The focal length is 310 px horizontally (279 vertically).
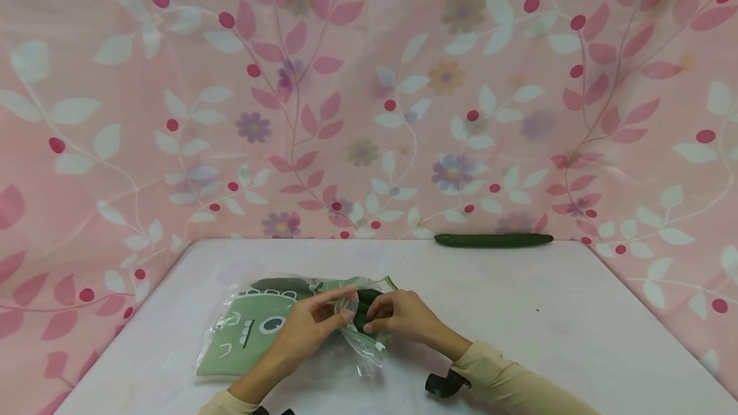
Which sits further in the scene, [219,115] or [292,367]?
[219,115]

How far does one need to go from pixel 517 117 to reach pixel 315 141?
1.370ft

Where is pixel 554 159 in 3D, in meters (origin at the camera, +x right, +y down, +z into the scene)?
(0.414, -0.120, 0.684)

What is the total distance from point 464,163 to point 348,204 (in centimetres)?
29.2

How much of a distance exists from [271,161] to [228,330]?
377 mm

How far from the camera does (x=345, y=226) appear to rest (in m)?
0.78

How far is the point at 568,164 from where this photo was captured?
0.69 meters

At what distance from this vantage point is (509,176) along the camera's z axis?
2.300ft

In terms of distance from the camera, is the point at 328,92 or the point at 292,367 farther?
the point at 328,92

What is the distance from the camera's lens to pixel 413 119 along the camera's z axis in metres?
0.64

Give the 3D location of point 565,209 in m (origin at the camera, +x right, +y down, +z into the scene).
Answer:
(0.484, 0.005, 0.747)

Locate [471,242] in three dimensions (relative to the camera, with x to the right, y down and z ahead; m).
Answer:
(0.260, 0.100, 0.772)

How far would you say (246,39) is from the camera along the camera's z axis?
54.6cm

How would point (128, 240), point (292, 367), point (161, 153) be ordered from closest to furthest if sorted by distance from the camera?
point (292, 367)
point (128, 240)
point (161, 153)

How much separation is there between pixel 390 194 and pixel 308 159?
0.21 meters

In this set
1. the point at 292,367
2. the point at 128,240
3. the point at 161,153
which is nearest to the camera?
the point at 292,367

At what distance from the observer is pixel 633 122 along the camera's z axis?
598 millimetres

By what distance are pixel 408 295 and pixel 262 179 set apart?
432 millimetres

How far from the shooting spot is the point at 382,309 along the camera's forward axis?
52.2 cm

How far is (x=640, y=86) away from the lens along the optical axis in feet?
1.86

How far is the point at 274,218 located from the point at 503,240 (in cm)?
58.4

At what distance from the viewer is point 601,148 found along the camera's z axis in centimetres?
64.7

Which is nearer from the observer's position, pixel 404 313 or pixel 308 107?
pixel 404 313
